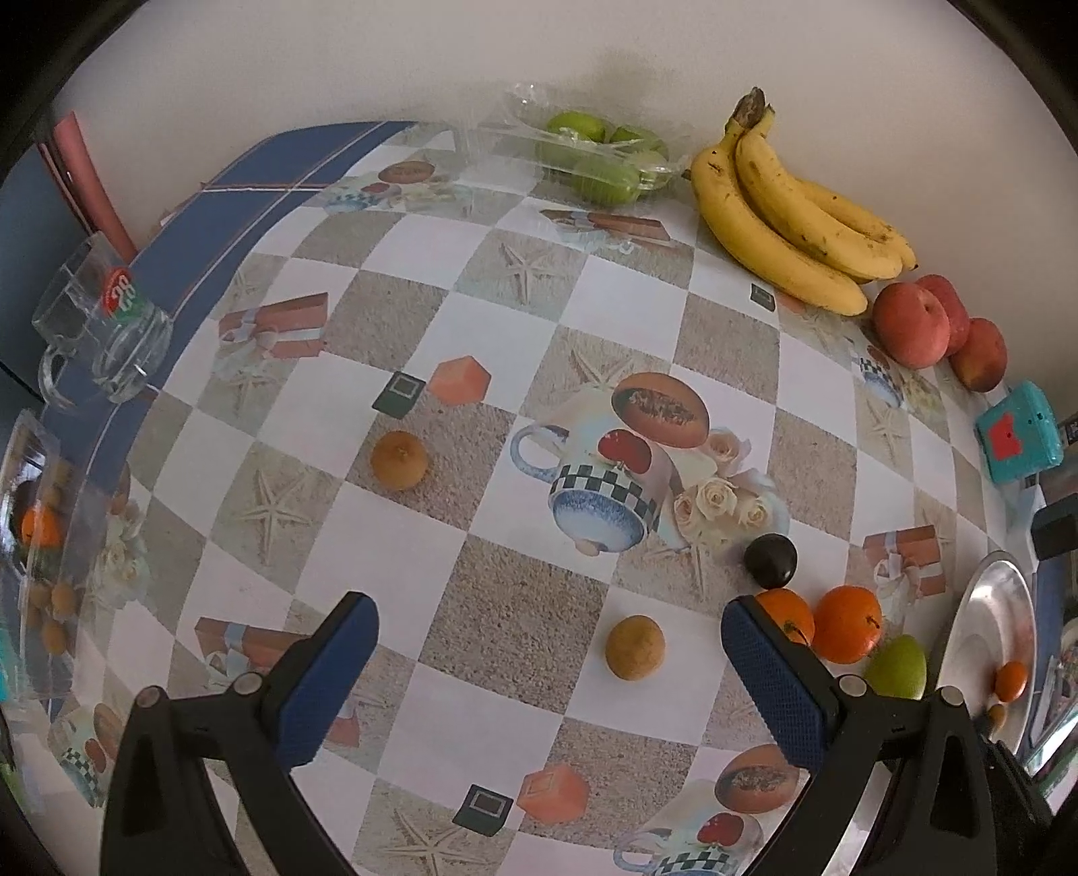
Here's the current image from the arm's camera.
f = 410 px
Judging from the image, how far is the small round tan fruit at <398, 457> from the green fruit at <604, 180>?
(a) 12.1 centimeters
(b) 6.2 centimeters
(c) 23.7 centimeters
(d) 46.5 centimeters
(c)

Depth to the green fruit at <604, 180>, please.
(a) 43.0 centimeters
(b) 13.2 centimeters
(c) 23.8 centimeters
(c)

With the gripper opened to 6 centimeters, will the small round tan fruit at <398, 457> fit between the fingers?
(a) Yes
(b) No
(a)

